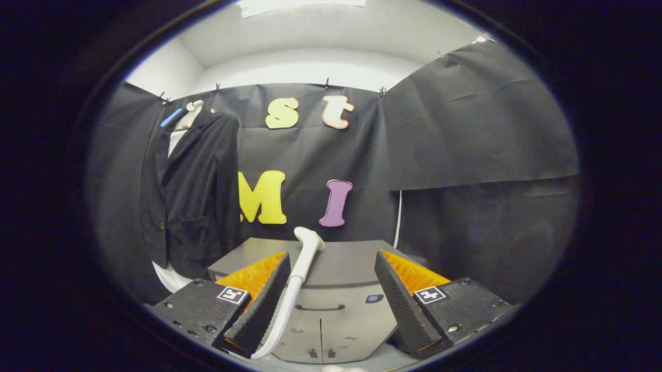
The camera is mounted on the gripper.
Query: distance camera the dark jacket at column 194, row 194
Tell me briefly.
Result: Maybe 34.9 centimetres.
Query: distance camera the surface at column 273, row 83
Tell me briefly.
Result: Maybe 84.4 centimetres.
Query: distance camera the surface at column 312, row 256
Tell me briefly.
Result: Maybe 36.6 centimetres.
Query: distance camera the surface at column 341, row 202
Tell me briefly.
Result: Maybe 95.4 centimetres.
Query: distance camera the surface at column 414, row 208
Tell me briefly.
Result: Maybe 78.8 centimetres.
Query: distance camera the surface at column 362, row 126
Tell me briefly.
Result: Maybe 94.1 centimetres.
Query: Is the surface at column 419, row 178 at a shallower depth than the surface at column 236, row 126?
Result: no
